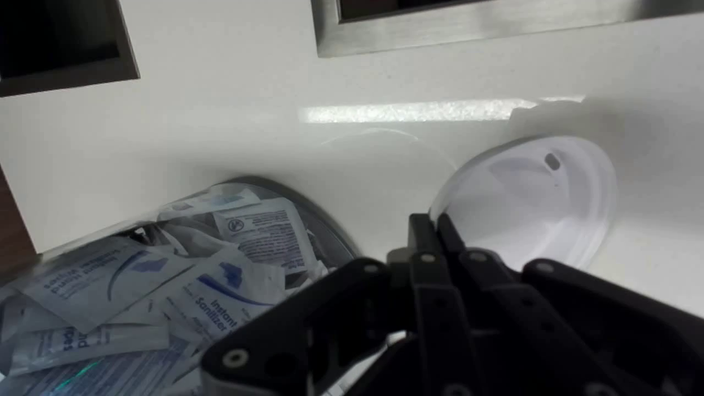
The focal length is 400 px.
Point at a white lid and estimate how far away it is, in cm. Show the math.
Position in the image: (542, 207)
Edge pixels: (431, 205), (615, 200)
Apparent size = √((615 - 431)² + (205 - 200)²) = 184 px
Actual size ≈ 8.2 cm
Distance = focal length × actual size / apparent size = 400 × 8.2 / 184 = 17.8 cm
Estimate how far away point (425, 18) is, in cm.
19.9
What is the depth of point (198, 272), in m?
0.203
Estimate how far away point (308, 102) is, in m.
0.253
